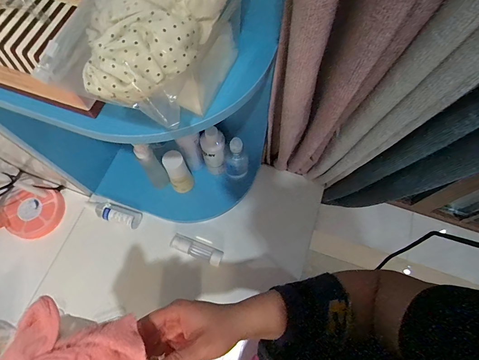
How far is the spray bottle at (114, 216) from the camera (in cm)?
70.3
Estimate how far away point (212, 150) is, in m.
0.625
